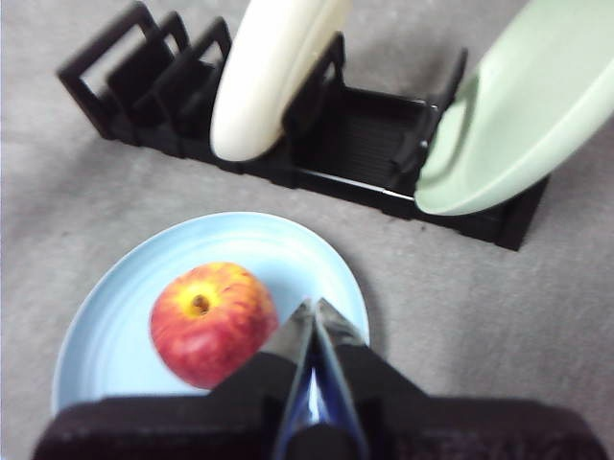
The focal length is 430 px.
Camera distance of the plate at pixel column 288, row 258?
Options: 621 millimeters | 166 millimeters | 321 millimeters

321 millimeters

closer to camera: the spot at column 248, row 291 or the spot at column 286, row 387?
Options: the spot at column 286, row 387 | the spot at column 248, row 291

the spot at column 286, row 387

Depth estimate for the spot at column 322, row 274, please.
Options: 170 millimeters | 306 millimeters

306 millimeters

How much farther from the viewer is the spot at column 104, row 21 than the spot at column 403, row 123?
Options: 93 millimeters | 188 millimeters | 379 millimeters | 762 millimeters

188 millimeters

